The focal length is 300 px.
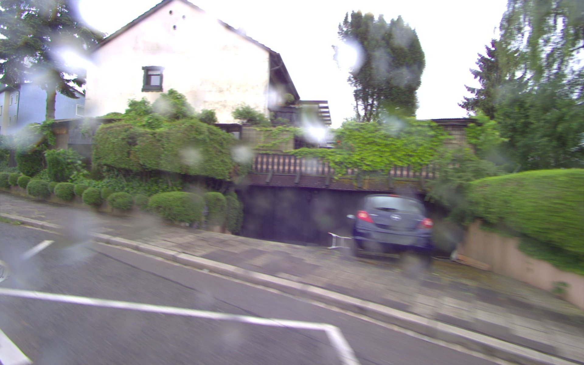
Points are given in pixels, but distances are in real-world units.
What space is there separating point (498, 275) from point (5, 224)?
10.8m

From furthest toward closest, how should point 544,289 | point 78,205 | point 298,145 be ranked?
point 298,145 → point 78,205 → point 544,289

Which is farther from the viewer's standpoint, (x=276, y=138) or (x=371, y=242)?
(x=276, y=138)

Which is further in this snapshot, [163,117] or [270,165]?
[270,165]

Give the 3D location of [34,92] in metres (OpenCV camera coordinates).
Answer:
(-32.66, -11.89, 37.83)

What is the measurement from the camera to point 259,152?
11.6m

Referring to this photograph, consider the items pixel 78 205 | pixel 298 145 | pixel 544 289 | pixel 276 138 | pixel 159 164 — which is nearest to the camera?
pixel 544 289

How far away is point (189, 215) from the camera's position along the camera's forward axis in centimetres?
781

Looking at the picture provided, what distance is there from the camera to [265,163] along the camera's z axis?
11.5 metres

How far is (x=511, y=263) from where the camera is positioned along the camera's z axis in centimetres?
677

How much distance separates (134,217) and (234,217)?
126 inches

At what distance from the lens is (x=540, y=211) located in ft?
15.4

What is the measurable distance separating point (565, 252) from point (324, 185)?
21.7 feet

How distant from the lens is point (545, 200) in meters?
4.60

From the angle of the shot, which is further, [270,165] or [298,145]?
[298,145]

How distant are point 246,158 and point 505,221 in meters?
7.91

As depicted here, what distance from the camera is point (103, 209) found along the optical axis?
28.6 feet

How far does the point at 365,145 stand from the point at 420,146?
6.06 ft

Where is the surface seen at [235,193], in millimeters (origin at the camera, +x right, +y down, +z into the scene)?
(-2284, 108, 11784)

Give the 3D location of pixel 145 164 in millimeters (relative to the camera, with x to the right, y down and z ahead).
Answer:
(-4026, -697, 8177)

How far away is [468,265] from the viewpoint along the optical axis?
8955 mm

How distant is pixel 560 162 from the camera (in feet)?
41.6

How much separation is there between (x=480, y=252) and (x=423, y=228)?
3.75m
